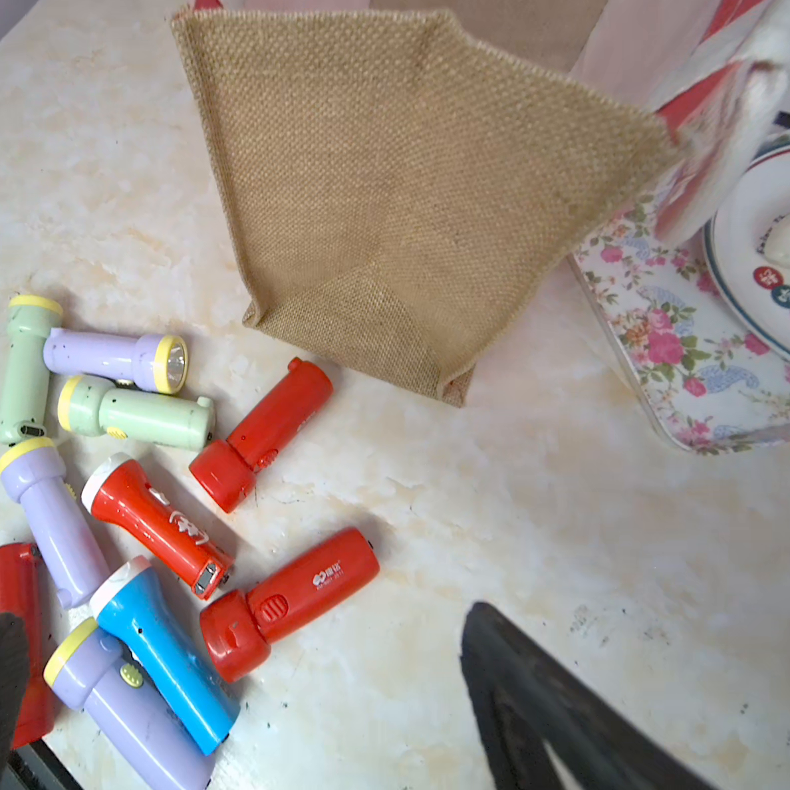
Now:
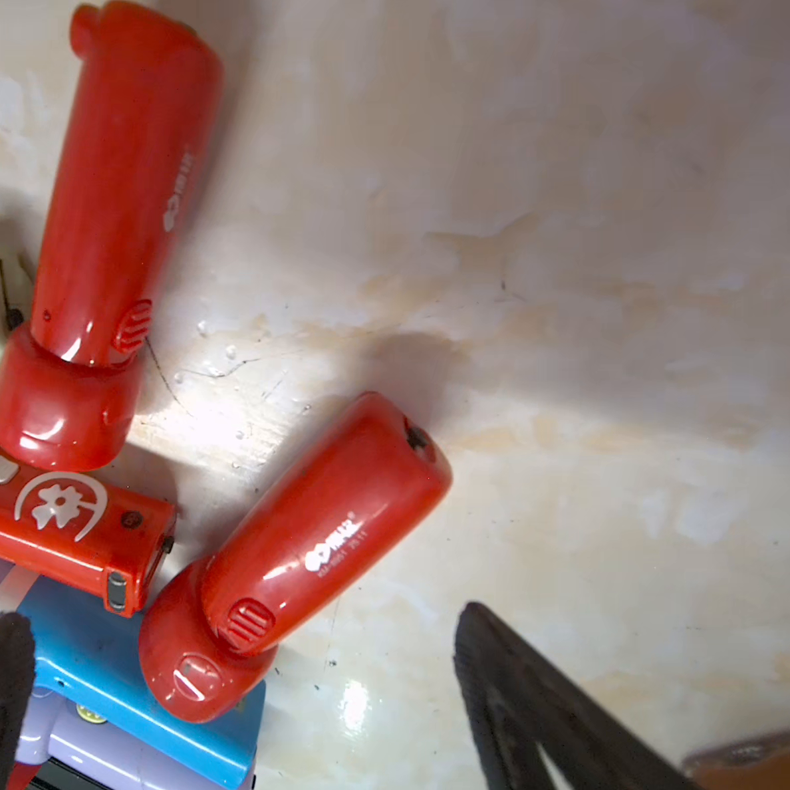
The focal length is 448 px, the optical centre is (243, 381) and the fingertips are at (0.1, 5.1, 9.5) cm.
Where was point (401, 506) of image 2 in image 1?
[360, 569]
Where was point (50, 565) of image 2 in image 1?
[168, 557]
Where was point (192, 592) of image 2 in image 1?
[242, 595]
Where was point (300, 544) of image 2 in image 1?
[312, 571]
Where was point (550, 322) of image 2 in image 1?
[426, 529]
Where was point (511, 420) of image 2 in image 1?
[406, 568]
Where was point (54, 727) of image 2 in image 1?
[99, 682]
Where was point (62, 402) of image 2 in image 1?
[233, 473]
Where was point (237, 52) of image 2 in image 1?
[334, 389]
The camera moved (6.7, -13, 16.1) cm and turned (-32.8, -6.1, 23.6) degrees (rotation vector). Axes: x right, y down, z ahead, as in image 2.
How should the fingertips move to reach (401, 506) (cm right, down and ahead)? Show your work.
In image 1: (360, 569)
Lens distortion: small, but non-square pixels can throw off triangulation
Depth by eye ≈ 11.9 cm
Right of the camera ≈ 4.2 cm
Down from the camera ≈ 3.1 cm
From the fingertips = (right, down, depth) − fingertips = (4.2, 3.1, 11.9) − (0.1, 5.1, 9.5) = (4.1, -2.0, 2.4) cm
Between the fingers? no
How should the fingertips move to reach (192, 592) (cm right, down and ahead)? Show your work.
In image 1: (242, 595)
Lens distortion: small
Corrected for the turn = (242, 595) rotated by (32.8, 6.1, -23.6) degrees = (317, 306)
Shift in y = 306 − 592 = -286 px
Pixels from centre = 306 − 381 = -75 px
Depth = (focal length × move down − pixels from centre × move ahead) ÷ shift = (448 × (-13) − (-75) × 16.1) ÷ (-286) = (-5824 − (-1207.5)) ÷ (-286) = -4616.5 ÷ (-286) = 16.1 cm
Right of the camera ≈ -1.8 cm
Down from the camera ≈ 7.1 cm
From the fingertips = (right, down, depth) − fingertips = (-1.8, 7.1, 16.1) − (0.1, 5.1, 9.5) = (-1.9, 2.0, 6.6) cm
Between the fingers? no
